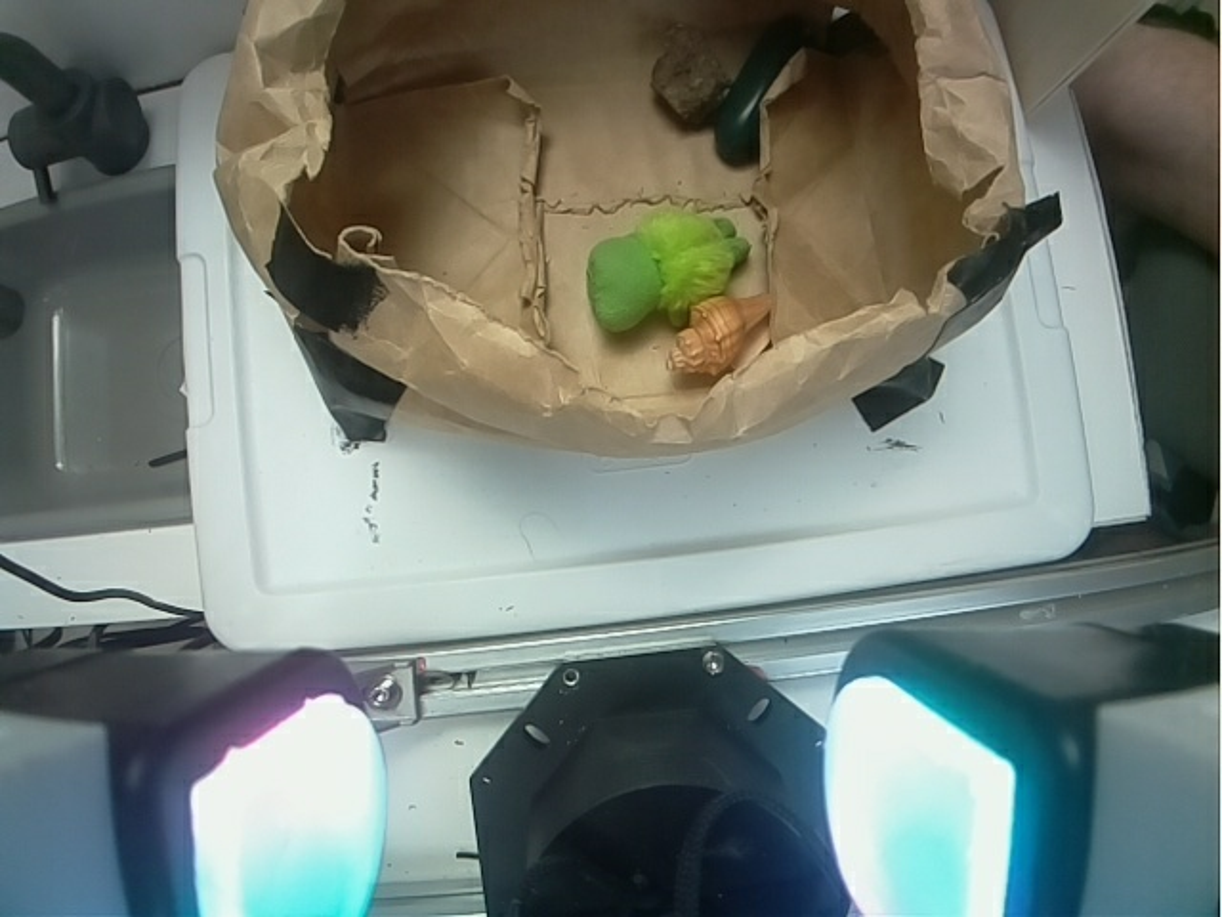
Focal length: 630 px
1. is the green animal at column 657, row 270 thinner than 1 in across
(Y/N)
N.
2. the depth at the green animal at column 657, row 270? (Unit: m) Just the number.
0.259
